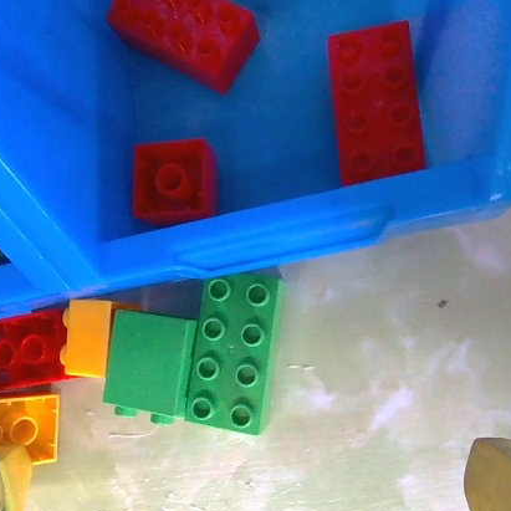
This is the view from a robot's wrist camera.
For someone standing across from the camera and looking straight back at it, is the flat green lego located at (239, 351) to the left or right of the green block located at (149, 362)?

left

Does moving the green block located at (149, 362) to the image centre require increasing its x-coordinate?

yes

